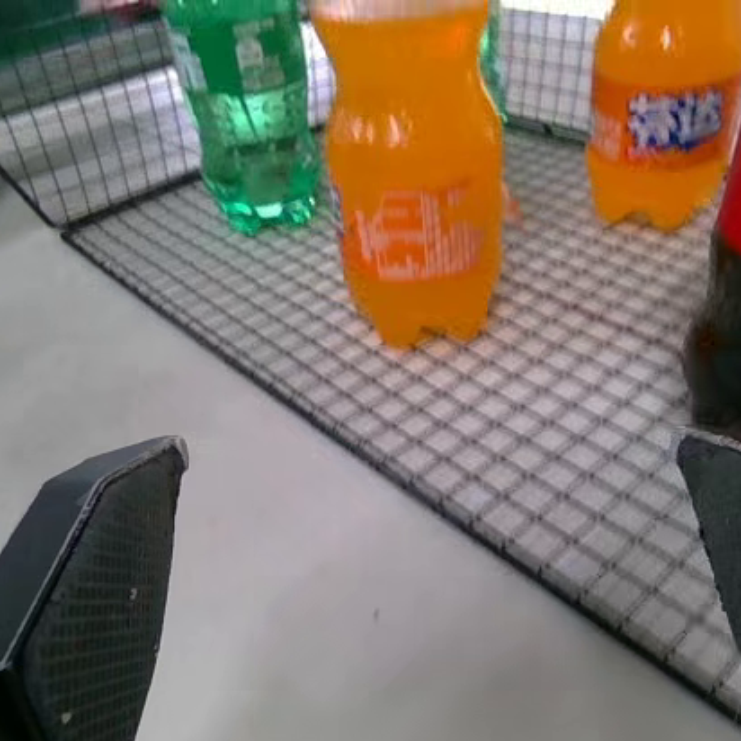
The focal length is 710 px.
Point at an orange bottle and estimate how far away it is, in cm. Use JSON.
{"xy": [414, 124], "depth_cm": 22.1}
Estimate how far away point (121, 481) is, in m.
0.081
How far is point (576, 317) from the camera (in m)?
0.269
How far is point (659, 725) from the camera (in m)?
0.147
